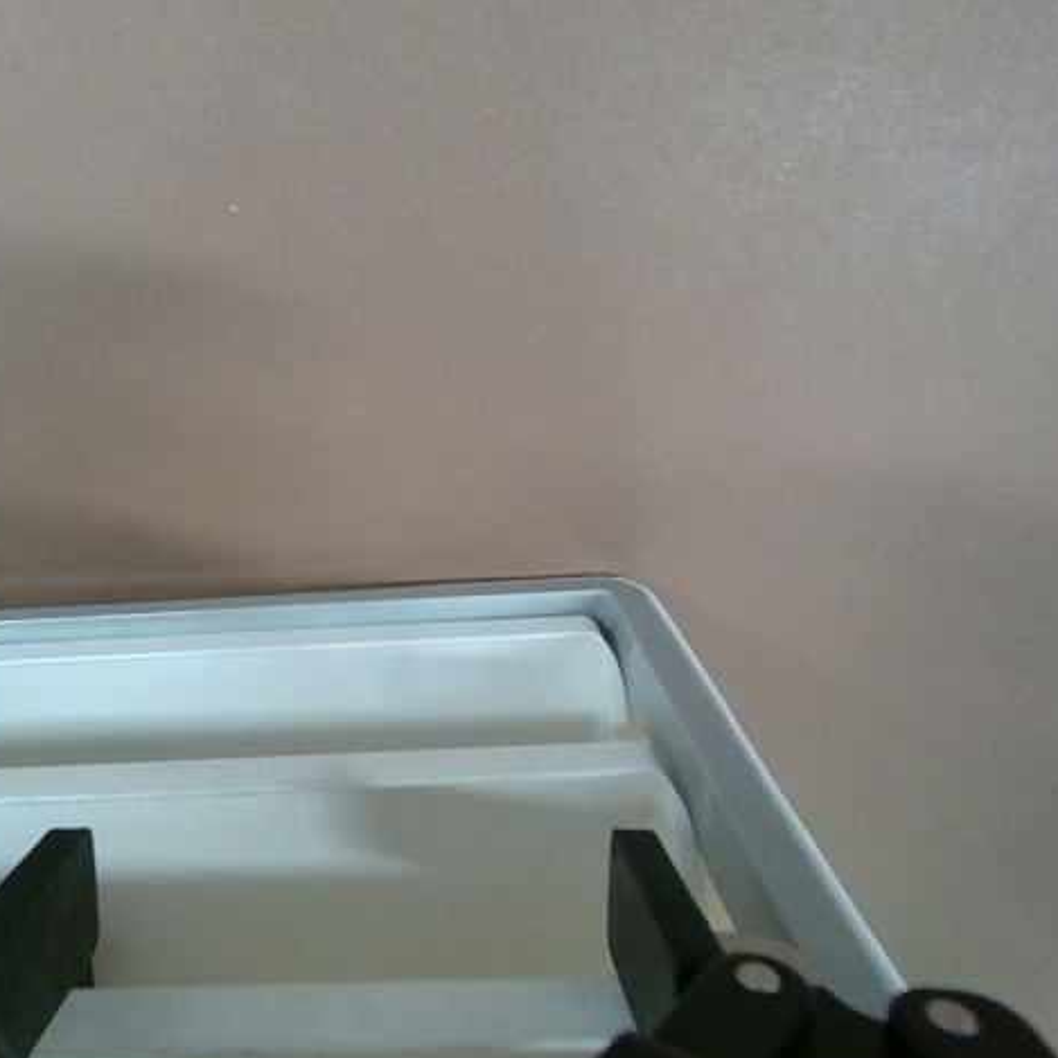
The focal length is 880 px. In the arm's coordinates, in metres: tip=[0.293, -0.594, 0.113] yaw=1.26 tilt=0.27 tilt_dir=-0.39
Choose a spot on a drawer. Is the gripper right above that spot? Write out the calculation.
Drawer: at (199, 790)
Going straight down, the gripper lands at: (364, 785)
Gap right in the picture ≈ -0.036 m
Gap up in the picture ≈ -0.001 m
Picture right, in the arm's axes = (cos(yaw), sin(yaw)) = (cos(1.26), sin(1.26)) = (0.306, 0.952)
Picture up, in the arm's axes = (-sin(yaw), cos(yaw)) = (-0.952, 0.306)
Move = gap right · picture right + gap up · picture up = -0.036 · (0.306, 0.952) + (-0.001) · (-0.952, 0.306) = (-0.010, -0.035) m
New position = tip + move = (0.293, -0.594) + (-0.010, -0.035) = (0.283, -0.629) m
Length of the move = √((-0.010)² + (-0.035)²) = 0.036 m
Lined up (within 0.02 m)? 0.036 ≥ 0.02, so no
